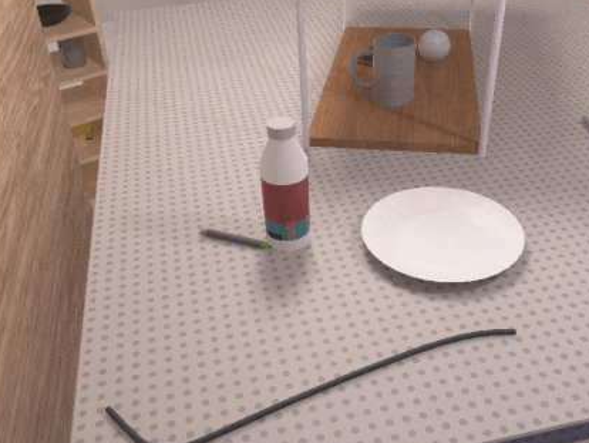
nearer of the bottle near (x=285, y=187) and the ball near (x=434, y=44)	The bottle.
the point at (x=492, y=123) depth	990 millimetres.
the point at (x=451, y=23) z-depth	1376 millimetres.
